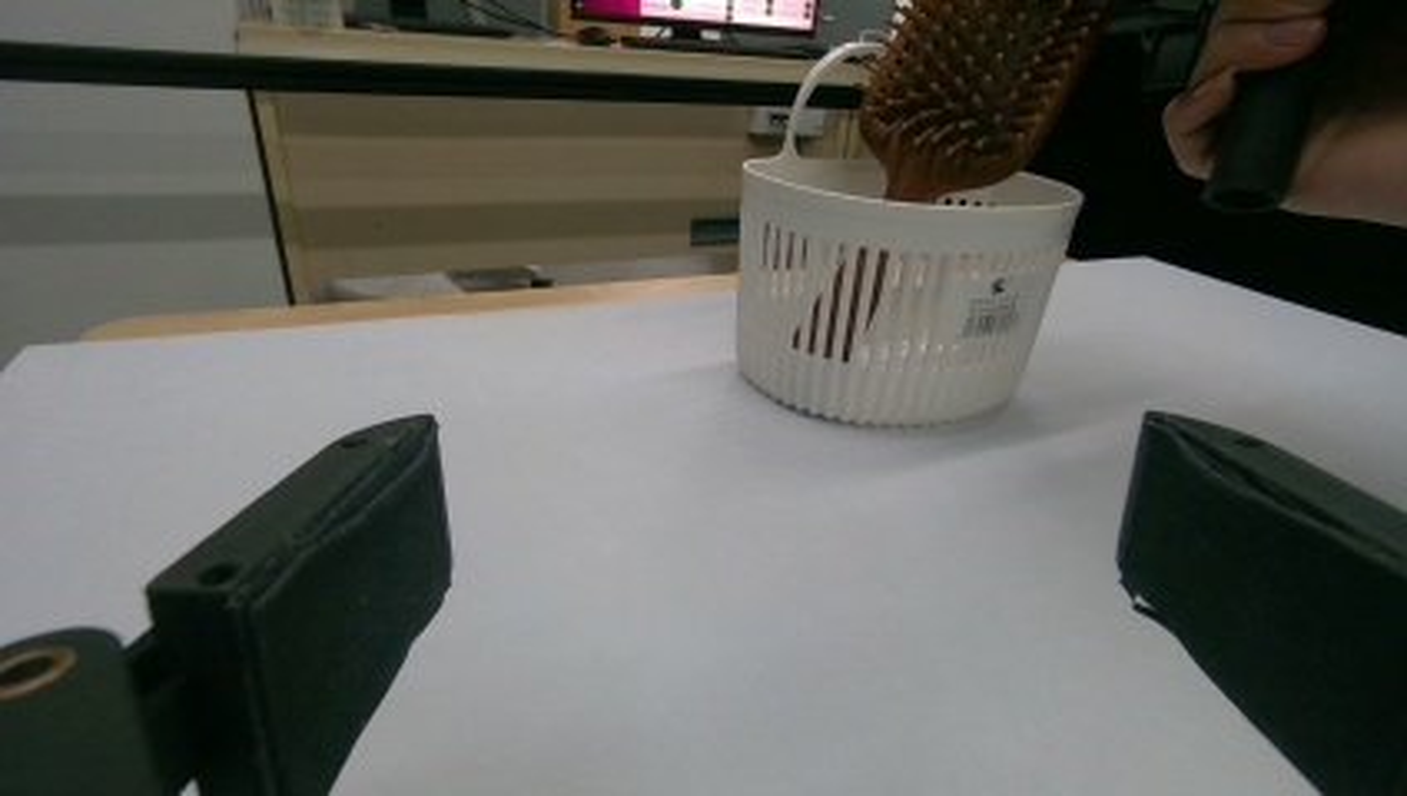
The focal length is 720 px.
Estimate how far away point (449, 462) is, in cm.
28.0
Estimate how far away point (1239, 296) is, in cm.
56.1
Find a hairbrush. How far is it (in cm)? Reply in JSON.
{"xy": [970, 84], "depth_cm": 30.8}
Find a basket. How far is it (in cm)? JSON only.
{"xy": [907, 293], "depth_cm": 29.3}
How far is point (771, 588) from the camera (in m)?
0.226
